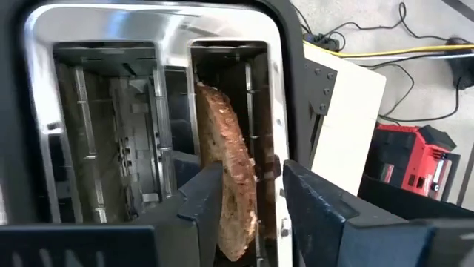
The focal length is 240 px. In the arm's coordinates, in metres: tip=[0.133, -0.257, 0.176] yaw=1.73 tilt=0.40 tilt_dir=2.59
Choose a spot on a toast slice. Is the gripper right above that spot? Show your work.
Toast slice: at (231, 178)
Spot straight below the gripper: (257, 173)
Gap right in the image ≈ -0.013 m
Gap up in the image ≈ -0.001 m
Image right, in the arm's axes = (cos(yaw), sin(yaw)) = (cos(1.73), sin(1.73)) = (-0.159, 0.987)
Image up, in the arm's axes = (-sin(yaw), cos(yaw)) = (-0.987, -0.159)
Move = gap right * image right + gap up * image up = -0.013 * (-0.159, 0.987) + (-0.001) * (-0.987, -0.159) = (0.003, -0.013) m
Goal = tip + move = (0.133, -0.257) + (0.003, -0.013) = (0.136, -0.270) m
Length of the move = sqrt(0.003^2 + (-0.013)^2) = 0.013 m
Lined up (within 0.02 m)? 0.013 < 0.02, so yes
